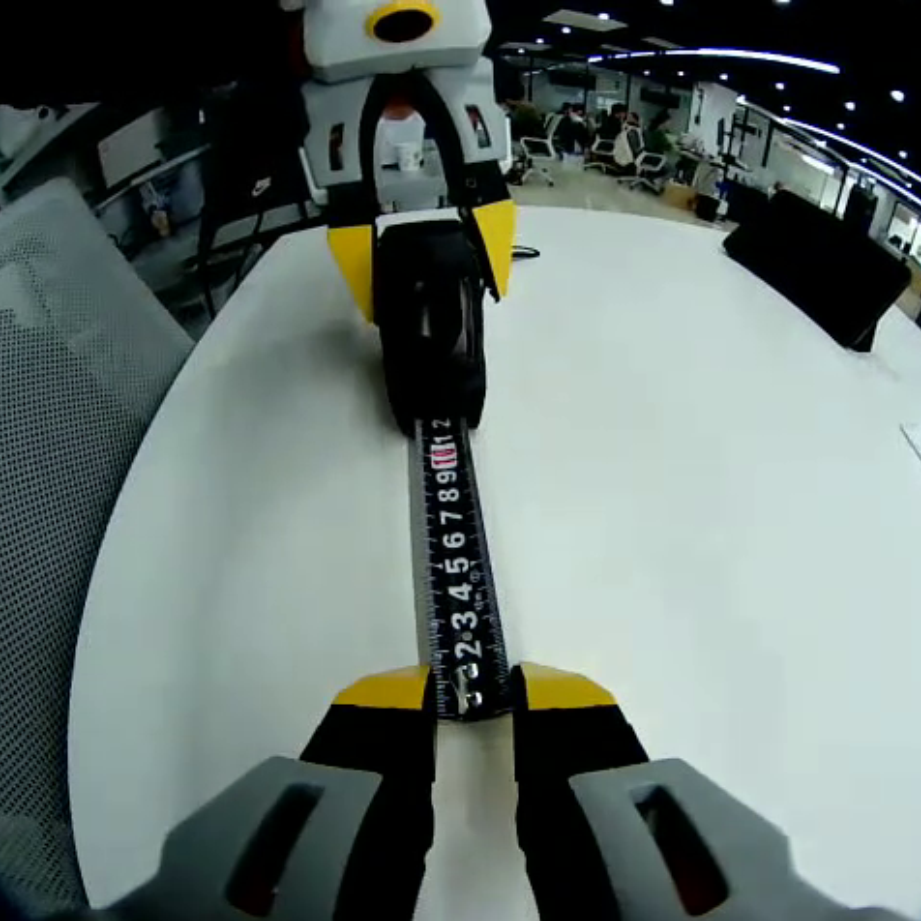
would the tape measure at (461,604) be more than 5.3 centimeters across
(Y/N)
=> N.
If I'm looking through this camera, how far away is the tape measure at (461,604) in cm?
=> 12.6 centimeters.
